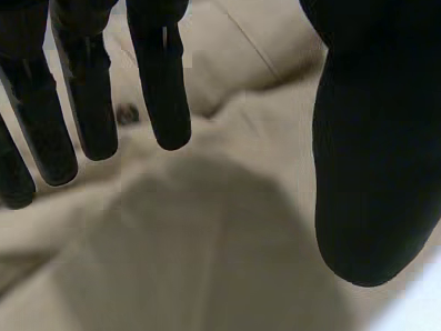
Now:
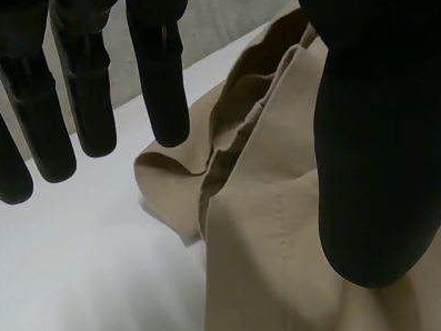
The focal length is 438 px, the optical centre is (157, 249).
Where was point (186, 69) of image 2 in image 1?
hidden
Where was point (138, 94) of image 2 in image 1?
hidden
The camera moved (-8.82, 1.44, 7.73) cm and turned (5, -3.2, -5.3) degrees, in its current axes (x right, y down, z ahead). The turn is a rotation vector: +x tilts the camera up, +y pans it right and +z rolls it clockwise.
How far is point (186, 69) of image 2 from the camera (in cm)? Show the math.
In image 1: hidden, so can't triangulate
Depth by eye: about 69.1 cm
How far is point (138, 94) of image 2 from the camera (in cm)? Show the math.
In image 1: hidden, so can't triangulate
Depth by eye: about 69.6 cm
